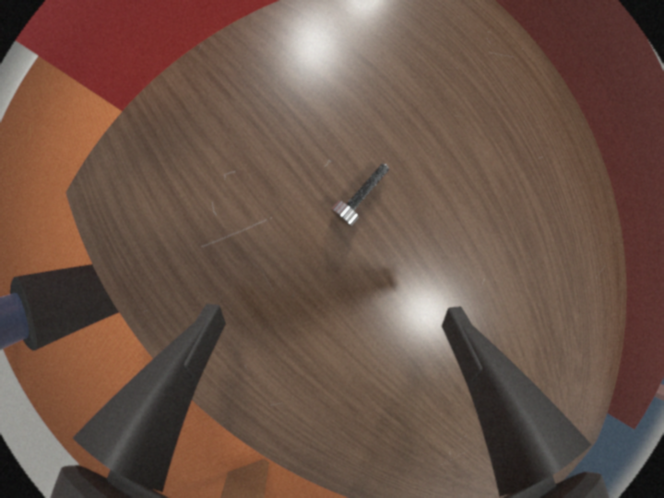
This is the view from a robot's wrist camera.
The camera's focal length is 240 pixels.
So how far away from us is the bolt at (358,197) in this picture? 0.12 m
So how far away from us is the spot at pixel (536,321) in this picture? 0.15 m
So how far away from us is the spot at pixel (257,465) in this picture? 0.87 m
